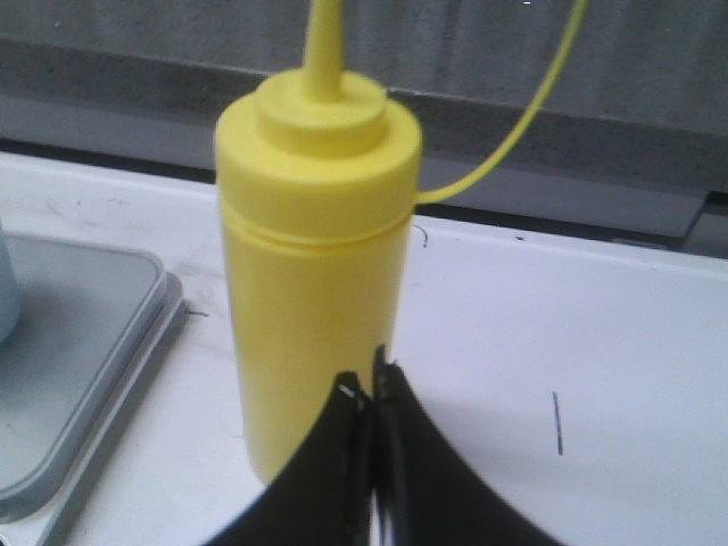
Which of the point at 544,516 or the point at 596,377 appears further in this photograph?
the point at 596,377

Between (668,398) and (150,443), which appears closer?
(150,443)

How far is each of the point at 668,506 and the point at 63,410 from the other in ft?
0.881

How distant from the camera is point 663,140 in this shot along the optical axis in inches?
13.91

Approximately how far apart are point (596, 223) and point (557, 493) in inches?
8.59

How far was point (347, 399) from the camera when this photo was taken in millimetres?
98

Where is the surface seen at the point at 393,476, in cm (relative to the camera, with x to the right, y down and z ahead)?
(0.4, 2.9, 7.7)

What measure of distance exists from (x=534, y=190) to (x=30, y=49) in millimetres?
360

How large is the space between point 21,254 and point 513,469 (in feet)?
0.904

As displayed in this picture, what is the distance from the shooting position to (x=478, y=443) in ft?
0.904

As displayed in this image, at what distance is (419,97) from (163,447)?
9.99 inches

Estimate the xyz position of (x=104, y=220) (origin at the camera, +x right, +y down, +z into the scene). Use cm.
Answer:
(-17.8, -2.8, 39.2)

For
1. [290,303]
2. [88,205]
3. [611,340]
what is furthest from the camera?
[88,205]

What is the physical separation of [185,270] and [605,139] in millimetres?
280

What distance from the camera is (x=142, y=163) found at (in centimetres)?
43.8

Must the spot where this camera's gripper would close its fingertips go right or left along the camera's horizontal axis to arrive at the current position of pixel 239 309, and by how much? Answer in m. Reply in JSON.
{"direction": "left", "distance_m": 0.044}

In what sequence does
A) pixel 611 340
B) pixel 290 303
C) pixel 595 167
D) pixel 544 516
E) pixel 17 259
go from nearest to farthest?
pixel 290 303 → pixel 544 516 → pixel 17 259 → pixel 611 340 → pixel 595 167

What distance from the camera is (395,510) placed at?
0.069m

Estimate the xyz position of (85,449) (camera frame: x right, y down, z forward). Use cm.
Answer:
(-11.5, 8.0, 23.8)

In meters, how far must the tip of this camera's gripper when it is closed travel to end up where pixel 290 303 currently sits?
0.061

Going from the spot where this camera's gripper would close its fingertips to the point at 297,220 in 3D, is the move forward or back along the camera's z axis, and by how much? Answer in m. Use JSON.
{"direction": "forward", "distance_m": 0.034}

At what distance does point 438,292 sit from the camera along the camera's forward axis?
1.175 feet

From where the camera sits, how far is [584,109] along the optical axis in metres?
0.362

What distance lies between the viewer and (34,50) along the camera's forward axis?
385 mm

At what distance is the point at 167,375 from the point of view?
292mm

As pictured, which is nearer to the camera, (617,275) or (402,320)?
(402,320)

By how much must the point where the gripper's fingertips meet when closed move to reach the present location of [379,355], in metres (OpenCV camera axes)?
(0.003, 0.000, 0.073)
